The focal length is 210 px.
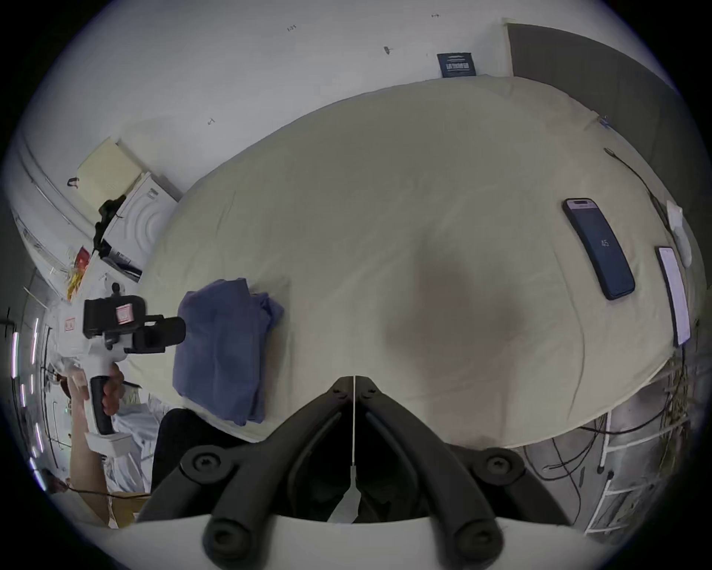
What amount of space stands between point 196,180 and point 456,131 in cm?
158.5

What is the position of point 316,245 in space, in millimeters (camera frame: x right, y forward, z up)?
(-56, 295, 57)

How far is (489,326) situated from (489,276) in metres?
0.053

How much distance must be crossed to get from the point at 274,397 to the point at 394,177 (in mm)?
356

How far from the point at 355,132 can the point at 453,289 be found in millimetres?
468

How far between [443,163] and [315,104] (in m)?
0.908

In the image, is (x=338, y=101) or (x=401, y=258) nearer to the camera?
(x=401, y=258)

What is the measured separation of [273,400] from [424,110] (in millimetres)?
666

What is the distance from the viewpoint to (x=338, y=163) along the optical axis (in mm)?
383

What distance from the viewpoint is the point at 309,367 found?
0.219m

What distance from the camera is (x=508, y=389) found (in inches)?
5.61

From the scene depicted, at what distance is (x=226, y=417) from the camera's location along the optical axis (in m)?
0.189

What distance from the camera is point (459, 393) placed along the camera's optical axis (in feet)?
0.521

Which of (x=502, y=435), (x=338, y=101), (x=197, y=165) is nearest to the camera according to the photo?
(x=502, y=435)

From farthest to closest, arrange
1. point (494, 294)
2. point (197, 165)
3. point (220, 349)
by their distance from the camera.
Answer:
point (197, 165) > point (220, 349) > point (494, 294)

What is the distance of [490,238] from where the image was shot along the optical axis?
20.7cm

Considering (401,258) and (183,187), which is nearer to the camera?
(401,258)

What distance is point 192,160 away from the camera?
3.051 feet

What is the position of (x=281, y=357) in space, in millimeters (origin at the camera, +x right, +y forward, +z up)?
(-91, 237, -88)

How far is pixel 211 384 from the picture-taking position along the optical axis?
0.653ft

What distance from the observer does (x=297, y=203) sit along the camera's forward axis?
1.196 ft

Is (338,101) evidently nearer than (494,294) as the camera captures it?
No

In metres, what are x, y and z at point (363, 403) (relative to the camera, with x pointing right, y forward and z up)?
(0.003, 0.079, -0.049)
